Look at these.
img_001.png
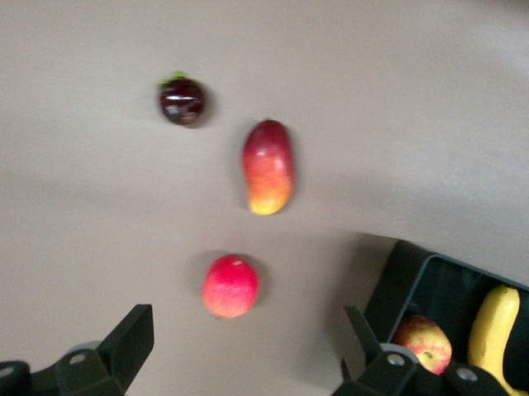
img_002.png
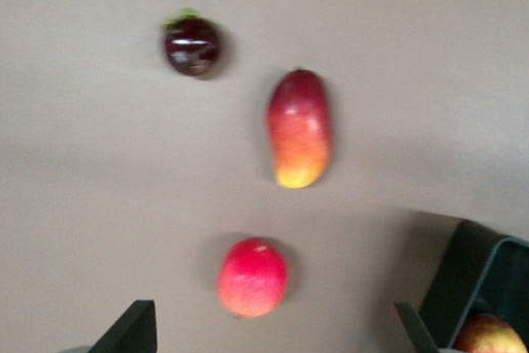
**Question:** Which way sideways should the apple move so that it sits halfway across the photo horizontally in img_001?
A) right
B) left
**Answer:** B

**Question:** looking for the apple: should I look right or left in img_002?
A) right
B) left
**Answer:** A

